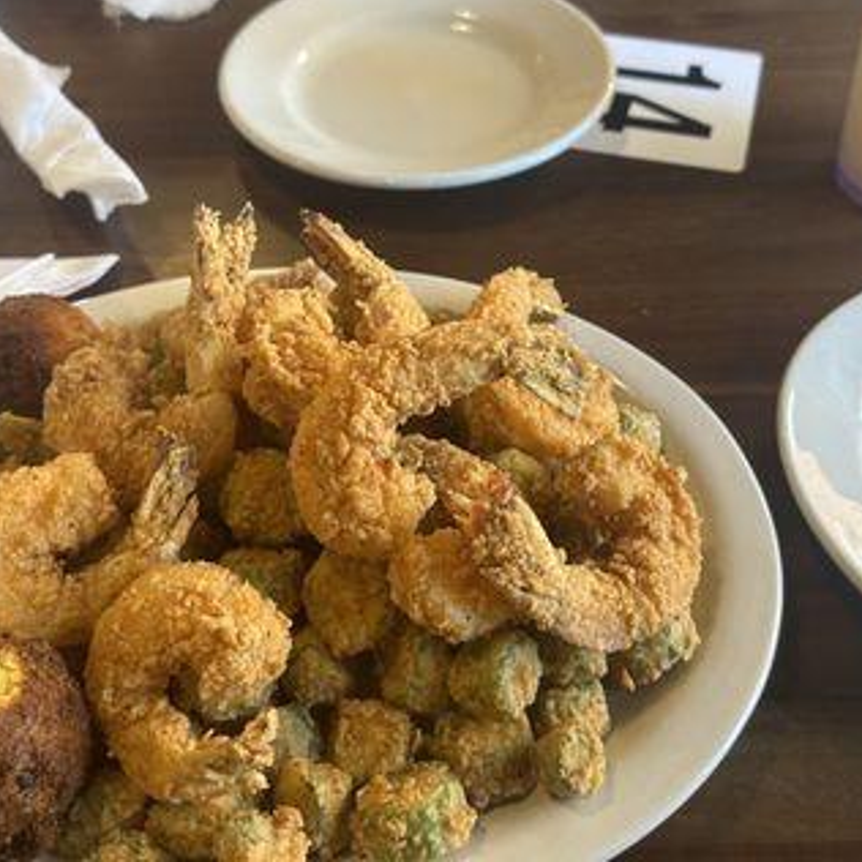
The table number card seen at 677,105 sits 800 millimetres from the camera.
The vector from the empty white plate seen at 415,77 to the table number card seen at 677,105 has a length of 126 millimetres.
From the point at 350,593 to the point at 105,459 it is 95 millimetres.
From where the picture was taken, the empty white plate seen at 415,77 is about 814 millimetres away.
